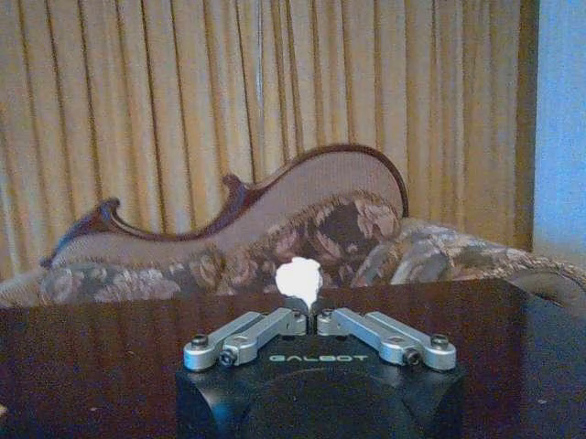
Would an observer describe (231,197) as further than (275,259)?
Yes

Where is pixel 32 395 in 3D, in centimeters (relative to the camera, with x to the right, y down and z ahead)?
(-20.1, 13.7, 27.8)

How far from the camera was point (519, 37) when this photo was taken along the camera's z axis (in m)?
2.10

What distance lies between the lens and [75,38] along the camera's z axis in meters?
1.99

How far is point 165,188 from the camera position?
6.994ft

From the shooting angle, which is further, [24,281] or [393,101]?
[393,101]

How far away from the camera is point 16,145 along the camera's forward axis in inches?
81.07

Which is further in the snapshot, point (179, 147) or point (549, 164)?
point (179, 147)

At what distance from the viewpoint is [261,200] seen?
1.64 m

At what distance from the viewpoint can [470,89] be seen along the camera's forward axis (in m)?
2.12

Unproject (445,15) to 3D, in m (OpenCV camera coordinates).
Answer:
(0.908, -1.205, 2.072)

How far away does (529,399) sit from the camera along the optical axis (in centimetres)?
24.8

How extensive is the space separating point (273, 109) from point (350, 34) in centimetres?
62.7

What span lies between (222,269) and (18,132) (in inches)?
62.32

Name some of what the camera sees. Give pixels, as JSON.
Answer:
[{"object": "white paper scrap", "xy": [299, 279]}]

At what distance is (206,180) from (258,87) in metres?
0.62

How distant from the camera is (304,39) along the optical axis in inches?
81.04

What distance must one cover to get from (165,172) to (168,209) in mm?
225
